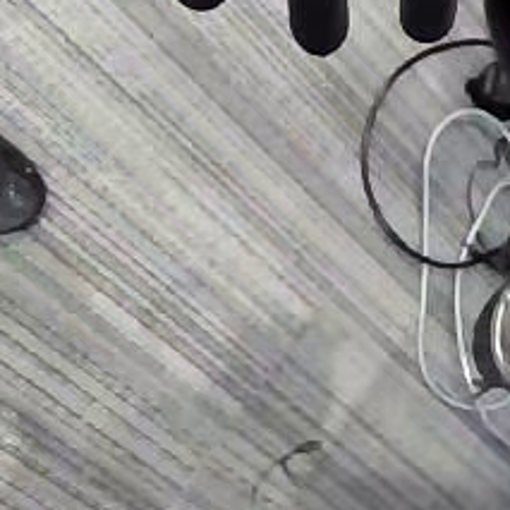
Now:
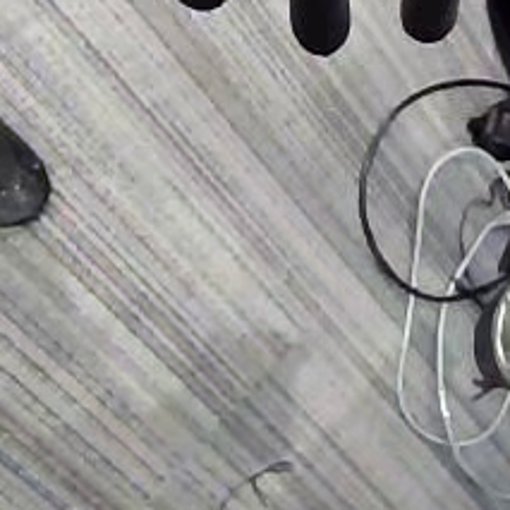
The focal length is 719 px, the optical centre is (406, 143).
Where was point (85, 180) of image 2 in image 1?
[80, 179]
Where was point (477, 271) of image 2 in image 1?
[489, 234]
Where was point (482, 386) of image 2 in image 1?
hidden
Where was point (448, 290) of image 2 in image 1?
[461, 256]
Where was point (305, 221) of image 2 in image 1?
[309, 200]
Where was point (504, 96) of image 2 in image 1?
[501, 55]
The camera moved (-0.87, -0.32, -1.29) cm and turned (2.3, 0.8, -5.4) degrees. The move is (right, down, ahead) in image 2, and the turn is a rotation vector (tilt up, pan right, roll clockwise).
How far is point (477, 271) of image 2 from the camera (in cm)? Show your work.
In image 1: (489, 234)
Lens distortion: small
With the camera's turn undone = (489, 234) rotated by (-2.3, -0.8, 5.4) degrees = (469, 270)
Shift in x = 469 - 477 = -8 px, too small to triangulate
Depth by eye: about 72.2 cm
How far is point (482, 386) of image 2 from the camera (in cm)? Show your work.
In image 1: hidden, so can't triangulate
Depth by eye: about 71.9 cm
